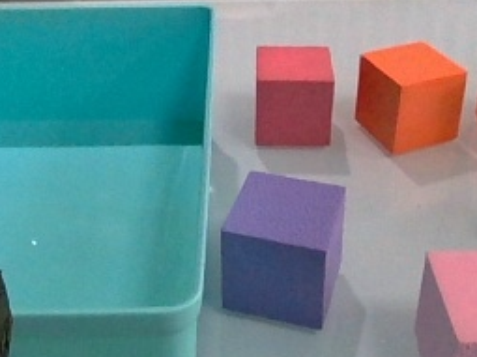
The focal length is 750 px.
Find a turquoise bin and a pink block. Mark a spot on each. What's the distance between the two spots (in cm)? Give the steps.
Turquoise bin: pixel (28, 142), depth ≈ 59.0 cm
Pink block: pixel (294, 77), depth ≈ 55.6 cm
Gap across the image ≈ 21.2 cm
Depth gap = 59.0 - 55.6 = 3.4 cm
Total distance = sqrt(gap across the image^2 + depth gap^2) = sqrt(21.2^2 + 3.4^2) = 21.5 cm
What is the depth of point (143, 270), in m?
0.47
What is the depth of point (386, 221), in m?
0.51
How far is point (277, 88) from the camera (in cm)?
55.7
